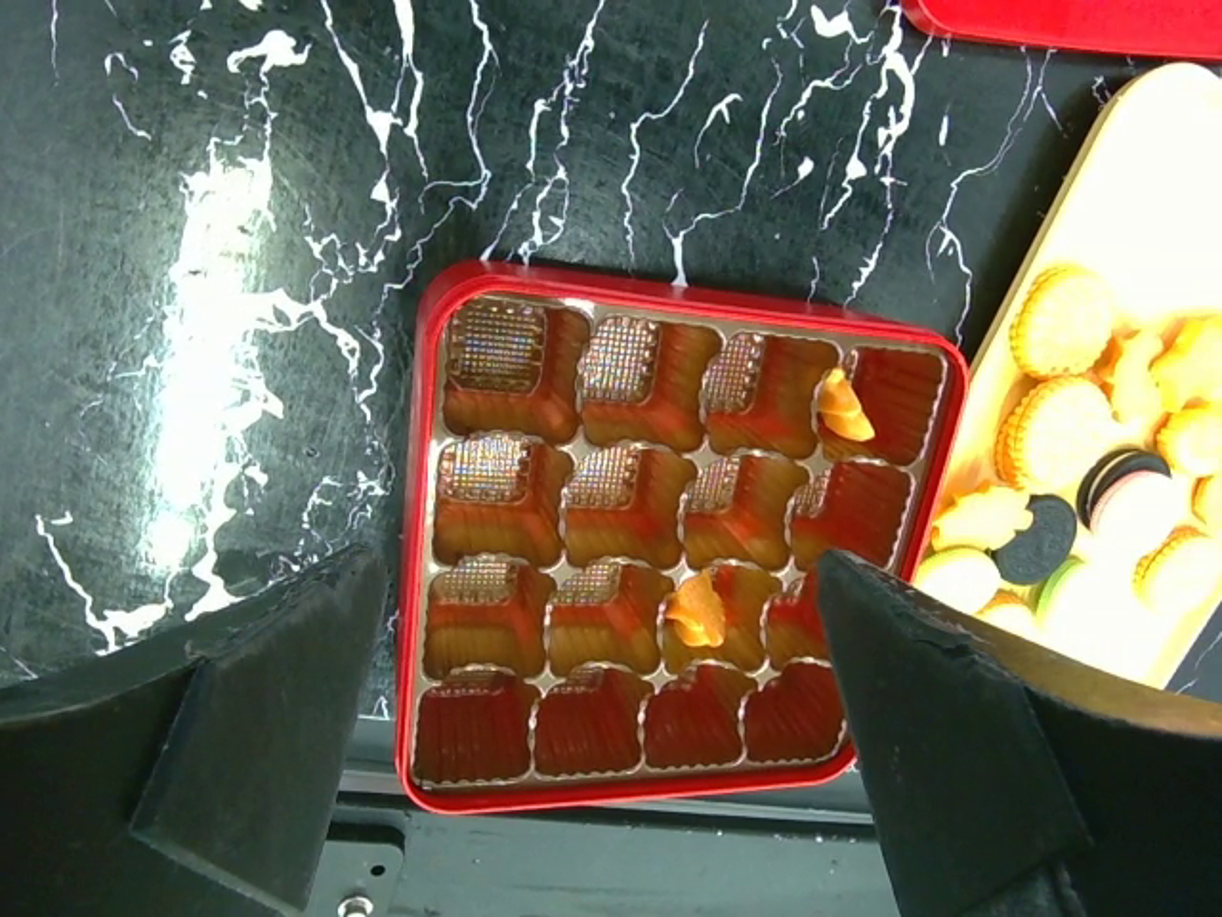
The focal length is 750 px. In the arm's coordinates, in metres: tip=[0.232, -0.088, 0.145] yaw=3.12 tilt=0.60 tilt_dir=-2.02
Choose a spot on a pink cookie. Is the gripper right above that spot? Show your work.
Pink cookie: at (1135, 516)
Going straight down, the gripper lands at: (524, 428)
Error right in the image ≈ 0.293 m
Error up in the image ≈ -0.068 m
Image right, in the arm's axes = (cos(yaw), sin(yaw)) = (cos(3.12), sin(3.12)) = (-1.000, 0.022)
Image up, in the arm's axes = (-sin(yaw), cos(yaw)) = (-0.022, -1.000)
Move = error right × image right + error up × image up = 0.293 × (-1.000, 0.022) + (-0.068) × (-0.022, -1.000) = (-0.292, 0.074) m
New position = tip + move = (0.232, -0.088) + (-0.292, 0.074) = (-0.060, -0.014) m
Length of the move = √((-0.292)² + 0.074²) = 0.301 m
Lined up (within 0.02 m)? 0.301 ≥ 0.02, so no
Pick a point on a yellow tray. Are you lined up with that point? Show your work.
Yellow tray: at (1135, 214)
Going straight down, the gripper lands at: (524, 428)
Error right in the image ≈ 0.269 m
Error up in the image ≈ 0.068 m
Image right, in the arm's axes = (cos(yaw), sin(yaw)) = (cos(3.12), sin(3.12)) = (-1.000, 0.022)
Image up, in the arm's axes = (-sin(yaw), cos(yaw)) = (-0.022, -1.000)
Move = error right × image right + error up × image up = 0.269 × (-1.000, 0.022) + 0.068 × (-0.022, -1.000) = (-0.270, -0.062) m
New position = tip + move = (0.232, -0.088) + (-0.270, -0.062) = (-0.038, -0.150) m
Length of the move = √((-0.270)² + (-0.062)²) = 0.277 m
Lined up (within 0.02 m)? 0.277 ≥ 0.02, so no
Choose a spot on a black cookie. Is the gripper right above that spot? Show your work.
Black cookie: at (1028, 558)
Going straight down, the gripper lands at: (524, 428)
Error right in the image ≈ 0.239 m
Error up in the image ≈ -0.086 m
Image right, in the arm's axes = (cos(yaw), sin(yaw)) = (cos(3.12), sin(3.12)) = (-1.000, 0.022)
Image up, in the arm's axes = (-sin(yaw), cos(yaw)) = (-0.022, -1.000)
Move = error right × image right + error up × image up = 0.239 × (-1.000, 0.022) + (-0.086) × (-0.022, -1.000) = (-0.237, 0.091) m
New position = tip + move = (0.232, -0.088) + (-0.237, 0.091) = (-0.005, 0.003) m
Length of the move = √((-0.237)² + 0.091²) = 0.254 m
Lined up (within 0.02 m)? 0.254 ≥ 0.02, so no
